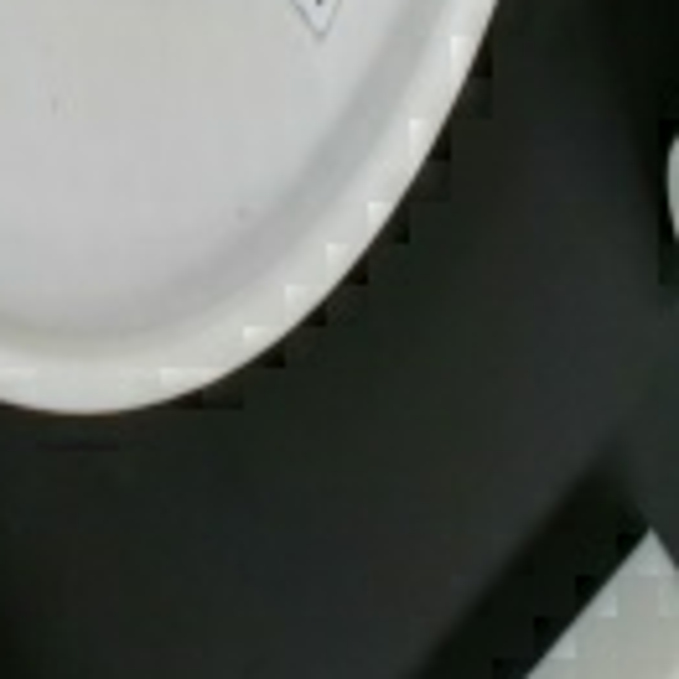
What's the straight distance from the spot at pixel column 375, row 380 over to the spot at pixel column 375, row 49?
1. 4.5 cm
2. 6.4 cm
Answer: 1. 4.5 cm
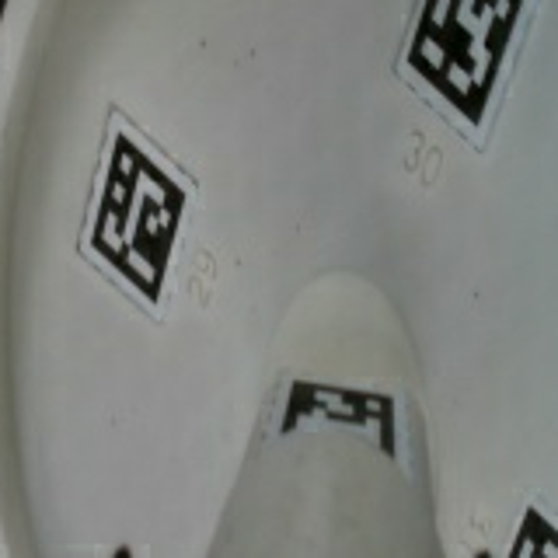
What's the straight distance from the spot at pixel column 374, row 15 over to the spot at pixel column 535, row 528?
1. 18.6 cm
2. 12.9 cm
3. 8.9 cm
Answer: 3. 8.9 cm
